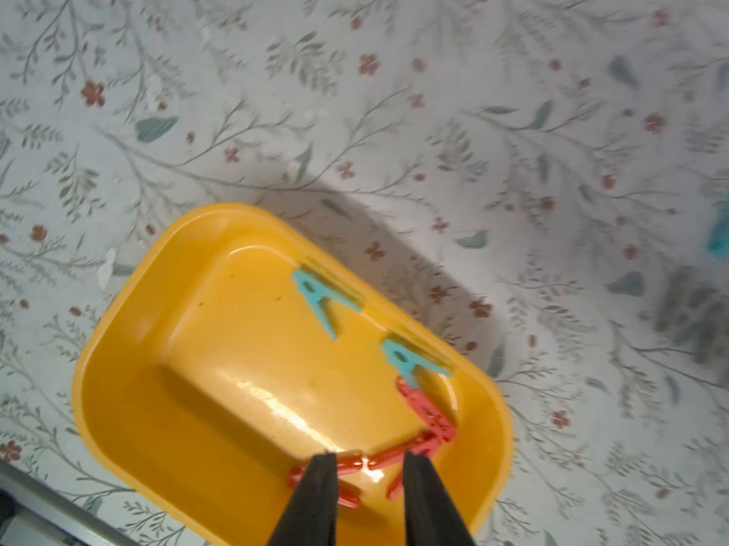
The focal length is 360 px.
What's the approach distance from the fingertips to the yellow storage box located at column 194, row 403?
Answer: about 13.4 centimetres
In this picture, the yellow storage box is left of the gripper or right?
Answer: left
